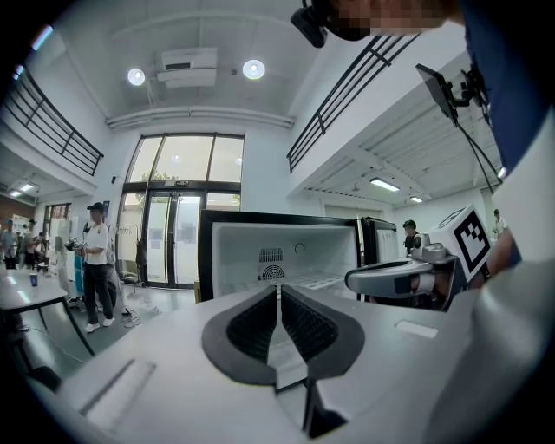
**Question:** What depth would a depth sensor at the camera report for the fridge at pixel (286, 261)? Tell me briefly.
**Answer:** Looks like 1.6 feet.

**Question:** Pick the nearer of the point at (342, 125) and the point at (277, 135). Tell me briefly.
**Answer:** The point at (342, 125), by the look of it.

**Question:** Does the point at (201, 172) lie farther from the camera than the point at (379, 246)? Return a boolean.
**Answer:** true

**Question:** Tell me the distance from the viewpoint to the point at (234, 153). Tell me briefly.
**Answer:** Somewhere near 10.9 feet.

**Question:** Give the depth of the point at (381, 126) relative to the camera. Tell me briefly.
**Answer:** The camera is 3.5 feet from the point at (381, 126).

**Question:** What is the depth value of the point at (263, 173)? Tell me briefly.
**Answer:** About 10.4 feet.

